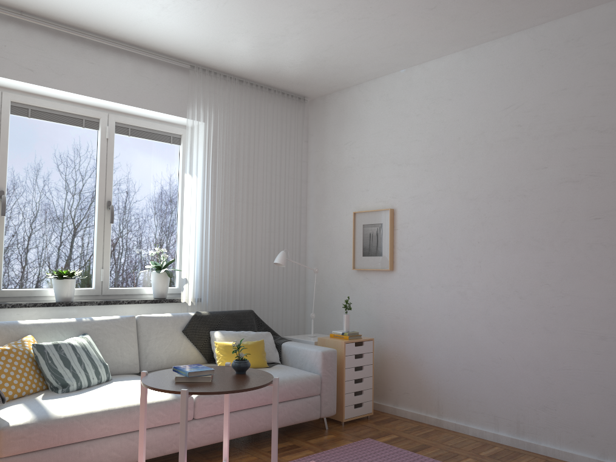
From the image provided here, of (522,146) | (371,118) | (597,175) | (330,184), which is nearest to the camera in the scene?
(597,175)

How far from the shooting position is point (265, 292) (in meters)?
4.95

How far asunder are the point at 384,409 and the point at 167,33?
3.44 meters

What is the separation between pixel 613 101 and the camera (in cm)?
336

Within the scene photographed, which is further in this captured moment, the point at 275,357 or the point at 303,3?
the point at 275,357

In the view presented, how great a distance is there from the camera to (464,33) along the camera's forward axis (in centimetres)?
389

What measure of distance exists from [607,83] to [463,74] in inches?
42.0

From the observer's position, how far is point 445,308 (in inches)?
164

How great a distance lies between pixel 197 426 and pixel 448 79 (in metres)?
3.14

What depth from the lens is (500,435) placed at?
3.75 metres

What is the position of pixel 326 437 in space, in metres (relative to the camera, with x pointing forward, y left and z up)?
(3.82, -0.13, -1.47)

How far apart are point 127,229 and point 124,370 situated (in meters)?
1.25

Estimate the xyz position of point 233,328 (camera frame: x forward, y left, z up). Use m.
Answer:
(4.31, 0.60, -0.78)

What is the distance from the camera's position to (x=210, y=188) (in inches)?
180

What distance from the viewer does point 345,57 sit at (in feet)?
14.3

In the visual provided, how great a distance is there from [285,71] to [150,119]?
123 cm

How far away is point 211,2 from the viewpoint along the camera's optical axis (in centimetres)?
350

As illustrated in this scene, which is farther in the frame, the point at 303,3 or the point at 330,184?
the point at 330,184

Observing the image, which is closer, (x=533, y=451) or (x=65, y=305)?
(x=533, y=451)

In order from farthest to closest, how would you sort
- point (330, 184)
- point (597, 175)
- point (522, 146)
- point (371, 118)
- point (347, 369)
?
point (330, 184) > point (371, 118) > point (347, 369) > point (522, 146) > point (597, 175)

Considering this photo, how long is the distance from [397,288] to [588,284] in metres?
1.52

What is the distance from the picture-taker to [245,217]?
481cm

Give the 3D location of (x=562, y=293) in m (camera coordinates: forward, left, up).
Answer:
(3.51, -1.66, -0.41)
